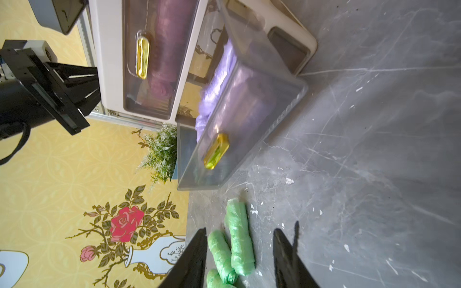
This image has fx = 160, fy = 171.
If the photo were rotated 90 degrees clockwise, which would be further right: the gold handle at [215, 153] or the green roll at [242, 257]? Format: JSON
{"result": "the gold handle"}
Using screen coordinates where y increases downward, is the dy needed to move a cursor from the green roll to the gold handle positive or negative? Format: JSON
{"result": "negative"}
